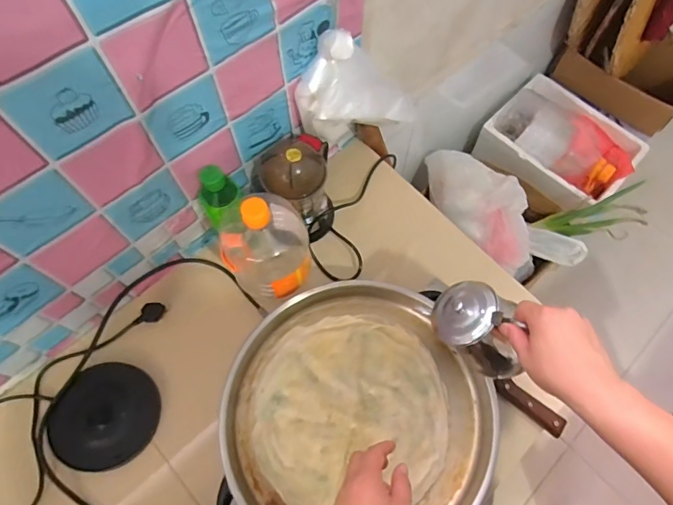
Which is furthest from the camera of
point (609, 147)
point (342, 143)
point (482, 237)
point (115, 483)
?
point (609, 147)

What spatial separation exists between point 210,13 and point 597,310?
1.633 metres

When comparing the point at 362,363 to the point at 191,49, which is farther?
the point at 362,363

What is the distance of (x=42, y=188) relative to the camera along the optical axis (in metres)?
0.513

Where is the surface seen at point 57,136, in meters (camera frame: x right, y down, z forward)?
(-0.275, -0.115, 0.477)

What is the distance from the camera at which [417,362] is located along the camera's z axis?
0.673 metres

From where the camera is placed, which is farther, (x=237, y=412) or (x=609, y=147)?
(x=609, y=147)

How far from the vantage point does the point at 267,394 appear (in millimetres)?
652

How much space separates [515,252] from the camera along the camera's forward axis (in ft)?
3.663

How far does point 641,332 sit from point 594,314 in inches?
6.28

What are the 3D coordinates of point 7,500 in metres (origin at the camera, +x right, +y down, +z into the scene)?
(-0.443, 0.336, 0.656)

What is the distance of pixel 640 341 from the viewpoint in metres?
1.559

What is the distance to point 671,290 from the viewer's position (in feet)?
5.186

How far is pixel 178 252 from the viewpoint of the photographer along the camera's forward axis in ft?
2.641

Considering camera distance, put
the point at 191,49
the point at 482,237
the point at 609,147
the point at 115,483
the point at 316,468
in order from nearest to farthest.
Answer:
1. the point at 191,49
2. the point at 316,468
3. the point at 115,483
4. the point at 482,237
5. the point at 609,147

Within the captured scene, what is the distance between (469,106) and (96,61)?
1249 millimetres

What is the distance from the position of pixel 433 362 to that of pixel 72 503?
1.777 feet

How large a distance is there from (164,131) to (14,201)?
0.562 ft

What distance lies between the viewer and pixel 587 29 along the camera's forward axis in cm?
130.1

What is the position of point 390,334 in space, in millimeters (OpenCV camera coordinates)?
(82, 123, 690)

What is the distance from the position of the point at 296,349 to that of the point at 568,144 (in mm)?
1122

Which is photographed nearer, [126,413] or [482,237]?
[126,413]

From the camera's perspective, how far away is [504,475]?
1254 millimetres
